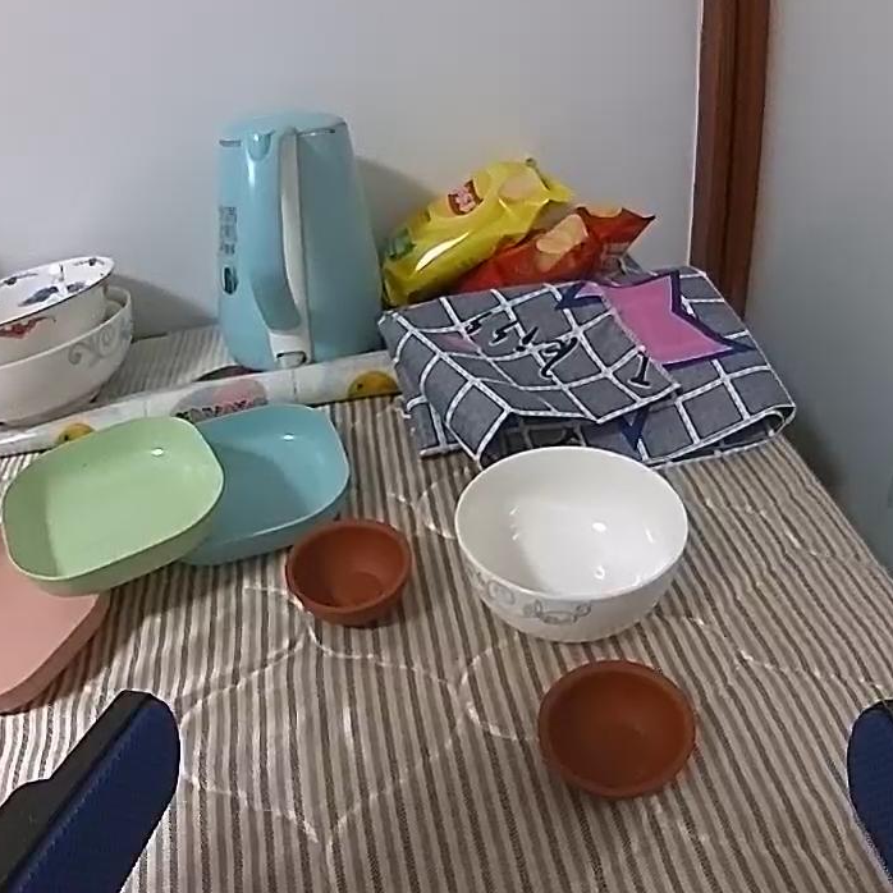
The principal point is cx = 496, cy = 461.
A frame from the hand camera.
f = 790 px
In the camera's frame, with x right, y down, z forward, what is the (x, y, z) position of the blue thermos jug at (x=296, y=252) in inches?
(-6.7, -6.8, 22.7)
